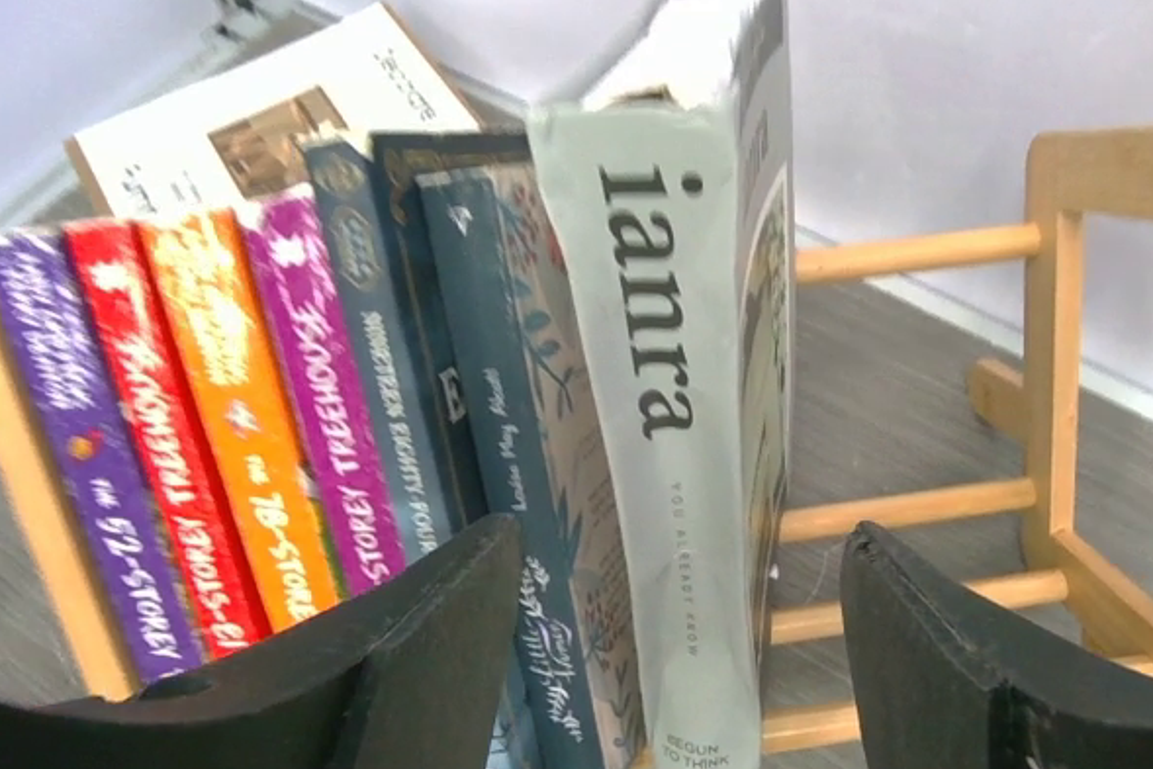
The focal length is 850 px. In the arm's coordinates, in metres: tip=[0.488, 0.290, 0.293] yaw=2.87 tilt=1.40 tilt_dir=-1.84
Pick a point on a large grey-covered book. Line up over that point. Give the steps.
Large grey-covered book: at (658, 153)
Going straight down, the gripper lands at: (684, 699)
Gap right in the picture ≈ -0.003 m
Gap up in the picture ≈ 0.071 m
Picture right, in the arm's axes = (cos(yaw), sin(yaw)) = (cos(2.87), sin(2.87)) = (-0.963, 0.268)
Picture up, in the arm's axes = (-sin(yaw), cos(yaw)) = (-0.268, -0.963)
Move = gap right × picture right + gap up × picture up = -0.003 × (-0.963, 0.268) + 0.071 × (-0.268, -0.963) = (-0.016, -0.069) m
New position = tip + move = (0.488, 0.290) + (-0.016, -0.069) = (0.472, 0.221) m
Distance to move = √((-0.016)² + (-0.069)²) = 0.071 m
Lined up before the move (within 0.02 m)? 0.071 ≥ 0.02, so no
